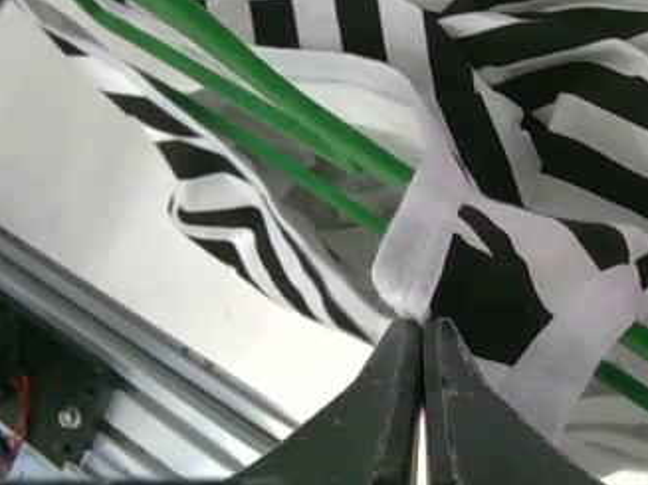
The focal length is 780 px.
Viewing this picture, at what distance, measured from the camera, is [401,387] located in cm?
10.5

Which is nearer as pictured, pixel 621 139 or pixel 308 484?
pixel 308 484

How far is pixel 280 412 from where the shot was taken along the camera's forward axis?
44.6 cm

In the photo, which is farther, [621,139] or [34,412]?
[34,412]

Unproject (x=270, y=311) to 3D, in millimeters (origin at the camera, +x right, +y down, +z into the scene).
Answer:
(-29, 39, 453)

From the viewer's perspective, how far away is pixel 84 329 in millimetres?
524

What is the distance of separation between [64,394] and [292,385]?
6.43 inches

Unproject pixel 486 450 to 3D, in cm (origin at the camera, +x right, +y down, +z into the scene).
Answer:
(1.8, 2.3, 8.3)

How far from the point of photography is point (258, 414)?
0.454 meters

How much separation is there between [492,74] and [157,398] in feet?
0.930

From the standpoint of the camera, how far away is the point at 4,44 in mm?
588

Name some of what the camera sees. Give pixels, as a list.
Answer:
- white-edged strap [423, 216]

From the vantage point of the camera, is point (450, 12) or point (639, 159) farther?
point (450, 12)

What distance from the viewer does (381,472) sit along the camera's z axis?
7.8 centimetres

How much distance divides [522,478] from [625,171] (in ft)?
0.860

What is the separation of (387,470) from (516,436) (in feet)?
0.057

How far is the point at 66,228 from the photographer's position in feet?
1.780

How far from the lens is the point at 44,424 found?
0.525m
